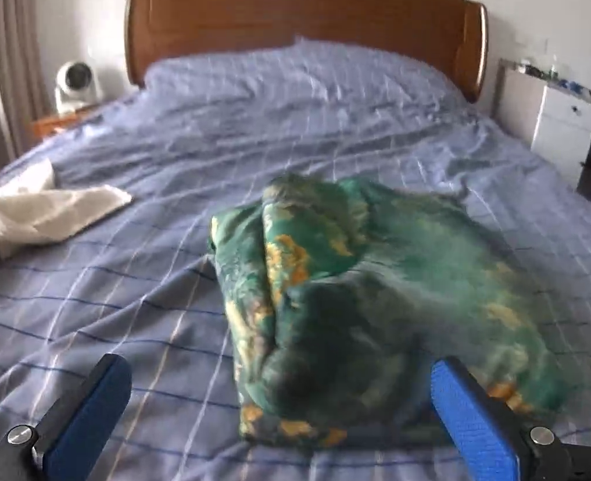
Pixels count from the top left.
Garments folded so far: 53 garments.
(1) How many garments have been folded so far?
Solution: So far, 53 garments have been folded.
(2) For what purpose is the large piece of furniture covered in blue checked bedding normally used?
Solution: Sleeping or resting.
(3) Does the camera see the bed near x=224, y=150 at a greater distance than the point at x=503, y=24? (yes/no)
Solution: No.
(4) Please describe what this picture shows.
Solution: The picture shows a bundle of green patterned fabric with orange-yellow accents lying on a bed with blue checked bedding, with two blue-padded gripper fingers in the foreground.
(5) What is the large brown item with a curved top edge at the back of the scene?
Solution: A wooden headboard.
